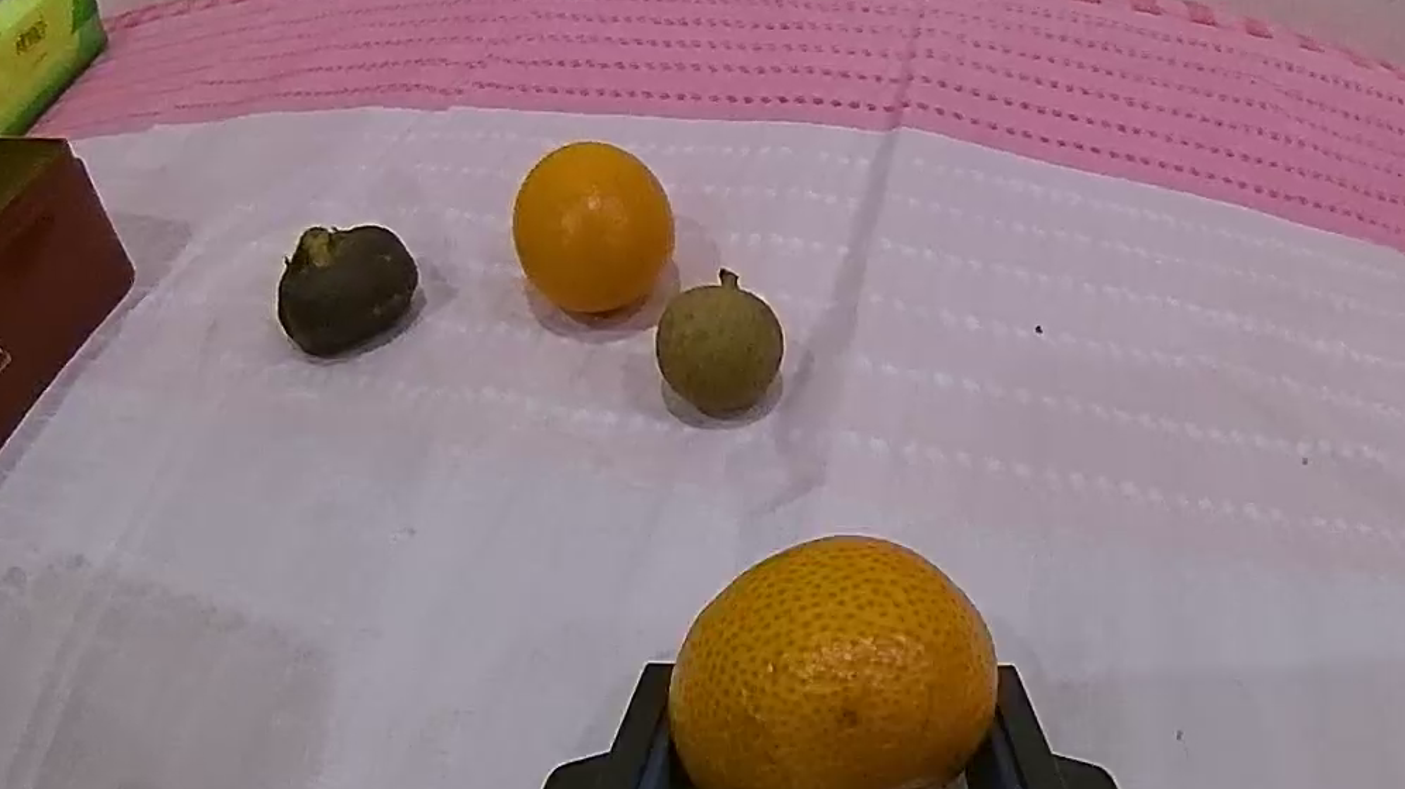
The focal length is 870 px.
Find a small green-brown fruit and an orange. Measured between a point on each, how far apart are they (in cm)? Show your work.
Small green-brown fruit: at (720, 347), depth ≈ 15.8 cm
Orange: at (837, 678), depth ≈ 9.2 cm
Offset in the image plane ≈ 4.9 cm
Depth offset = 15.8 − 9.2 = 6.6 cm
Straight-line distance = √(offset in the image plane² + depth offset²) = √(4.9² + 6.6²) = 8.2 cm
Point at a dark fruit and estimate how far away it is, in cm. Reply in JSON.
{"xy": [344, 283], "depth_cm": 16.6}
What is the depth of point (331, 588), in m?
0.141
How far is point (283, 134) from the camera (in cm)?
24.4
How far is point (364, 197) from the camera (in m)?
0.217
